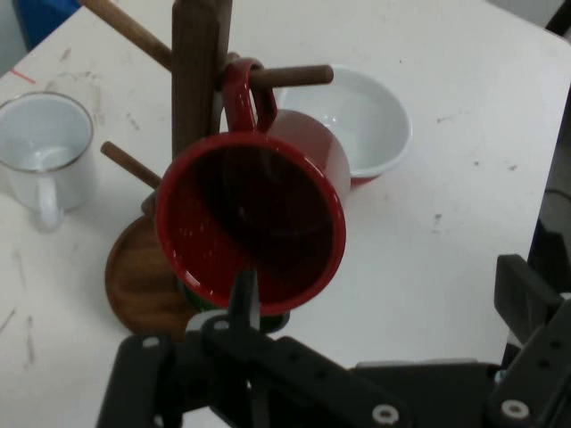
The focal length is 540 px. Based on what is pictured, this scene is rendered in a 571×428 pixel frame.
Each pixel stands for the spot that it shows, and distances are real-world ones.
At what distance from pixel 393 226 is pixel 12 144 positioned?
0.383 meters

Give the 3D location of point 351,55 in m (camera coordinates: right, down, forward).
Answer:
(0.085, -0.204, 0.700)

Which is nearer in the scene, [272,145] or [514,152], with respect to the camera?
[272,145]

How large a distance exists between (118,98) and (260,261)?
13.31 inches

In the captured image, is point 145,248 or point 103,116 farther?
point 103,116

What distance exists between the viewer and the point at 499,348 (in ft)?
1.783

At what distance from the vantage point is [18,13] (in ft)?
2.561

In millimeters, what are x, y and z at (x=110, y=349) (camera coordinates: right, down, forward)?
(-150, 117, 464)

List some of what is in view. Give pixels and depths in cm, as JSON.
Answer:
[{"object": "tree post", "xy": [196, 81], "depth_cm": 26.9}, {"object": "white mug", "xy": [45, 148], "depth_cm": 53.3}, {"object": "red mug", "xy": [253, 228], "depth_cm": 36.1}]

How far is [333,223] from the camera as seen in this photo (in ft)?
0.855

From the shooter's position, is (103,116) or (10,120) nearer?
(10,120)

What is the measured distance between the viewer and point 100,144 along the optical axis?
0.558 meters

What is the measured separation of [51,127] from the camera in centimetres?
51.4

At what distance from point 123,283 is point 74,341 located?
6.1 centimetres

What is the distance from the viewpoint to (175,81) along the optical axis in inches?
10.71

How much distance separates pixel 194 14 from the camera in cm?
23.9

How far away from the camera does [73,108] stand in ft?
1.576

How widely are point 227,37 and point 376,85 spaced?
14.17 inches
